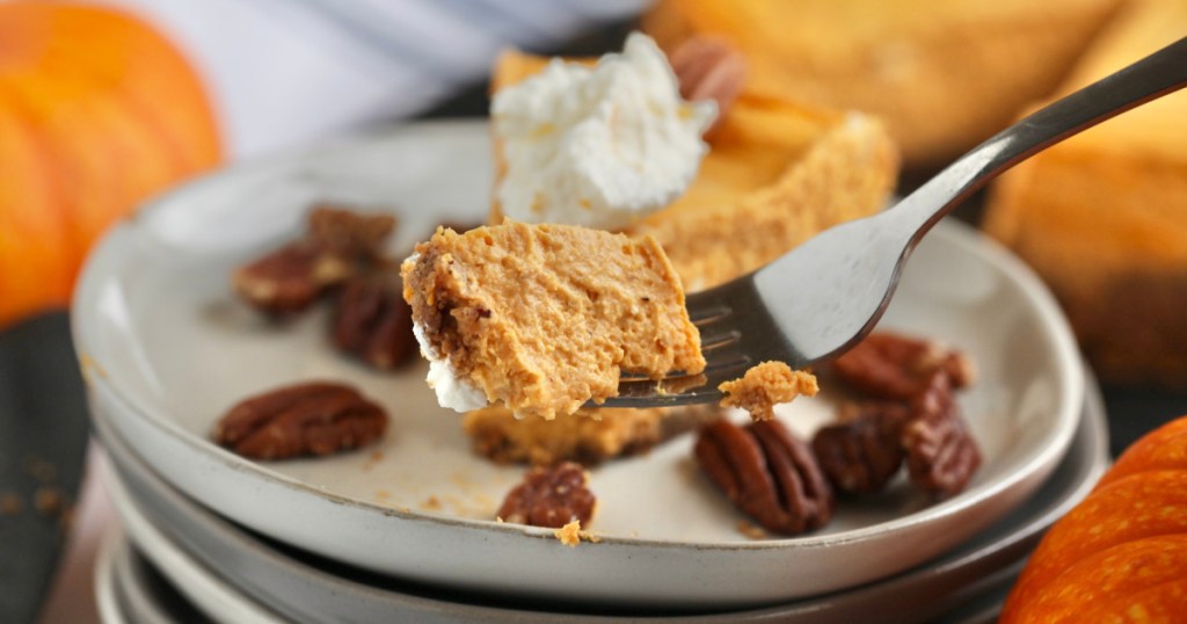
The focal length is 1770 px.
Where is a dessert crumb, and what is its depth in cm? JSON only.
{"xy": [767, 389], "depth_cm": 26.7}
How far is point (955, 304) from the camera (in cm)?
38.5
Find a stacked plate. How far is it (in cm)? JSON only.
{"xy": [451, 493], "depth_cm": 30.9}
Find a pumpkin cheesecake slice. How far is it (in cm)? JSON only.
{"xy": [744, 179], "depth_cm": 35.3}
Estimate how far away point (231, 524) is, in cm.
28.8
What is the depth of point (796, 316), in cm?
27.9
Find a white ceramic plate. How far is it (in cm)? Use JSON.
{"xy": [401, 602], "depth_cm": 27.0}
